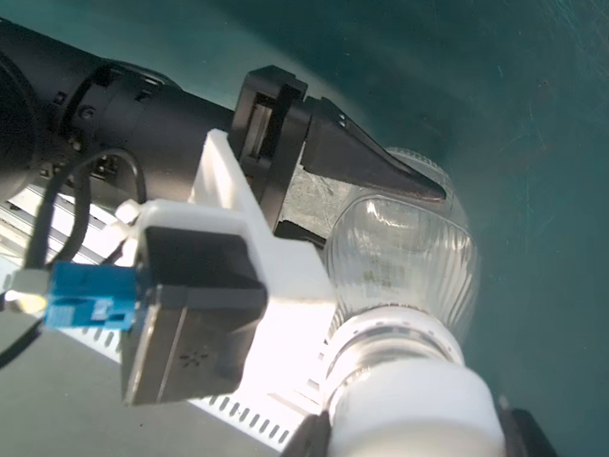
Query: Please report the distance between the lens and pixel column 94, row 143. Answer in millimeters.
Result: 197 millimeters
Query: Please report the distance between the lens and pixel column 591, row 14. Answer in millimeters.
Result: 250 millimeters
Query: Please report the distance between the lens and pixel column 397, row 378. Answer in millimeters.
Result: 84 millimeters
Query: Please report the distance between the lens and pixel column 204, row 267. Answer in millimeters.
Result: 109 millimeters
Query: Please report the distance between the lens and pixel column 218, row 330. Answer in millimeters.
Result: 106 millimeters
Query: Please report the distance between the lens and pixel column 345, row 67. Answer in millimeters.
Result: 310 millimeters
